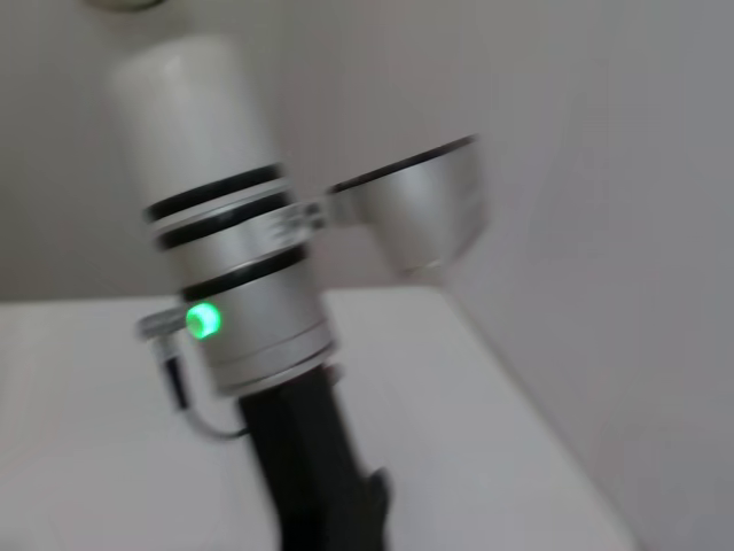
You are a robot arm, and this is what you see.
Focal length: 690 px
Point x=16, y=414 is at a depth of 21.2 in.
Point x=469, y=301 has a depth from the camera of 29.4 in.
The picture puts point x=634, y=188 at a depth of 20.9 in.
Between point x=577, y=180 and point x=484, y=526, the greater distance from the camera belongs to point x=577, y=180.
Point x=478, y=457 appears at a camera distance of 22.3 in.
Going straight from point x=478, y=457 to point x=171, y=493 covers 9.4 in.
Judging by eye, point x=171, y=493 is 19.5 in from the camera.
